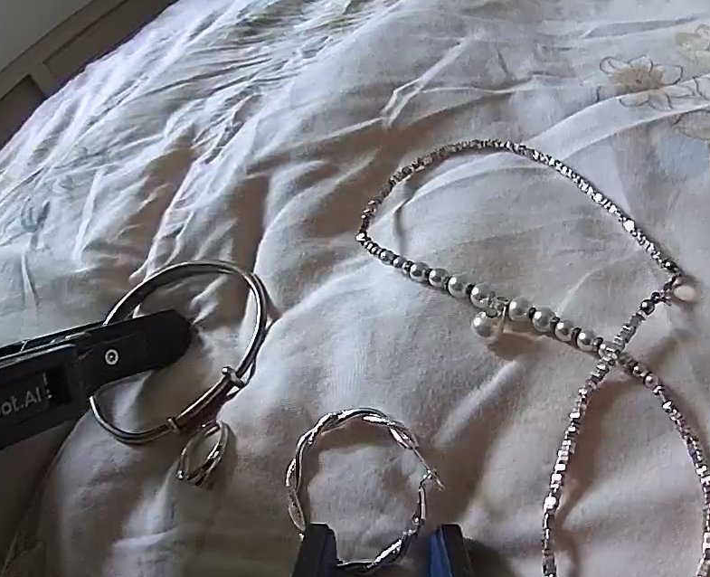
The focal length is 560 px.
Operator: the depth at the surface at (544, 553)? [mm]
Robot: 90 mm, roughly.
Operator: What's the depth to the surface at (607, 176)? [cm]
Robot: Estimated at 14.8 cm.
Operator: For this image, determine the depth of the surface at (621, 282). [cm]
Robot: 12.4 cm.
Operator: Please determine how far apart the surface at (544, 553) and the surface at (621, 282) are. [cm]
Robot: Roughly 6.8 cm.
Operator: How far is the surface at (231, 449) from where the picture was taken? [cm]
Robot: Close to 13.8 cm.
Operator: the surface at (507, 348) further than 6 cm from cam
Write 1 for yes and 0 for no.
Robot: 1
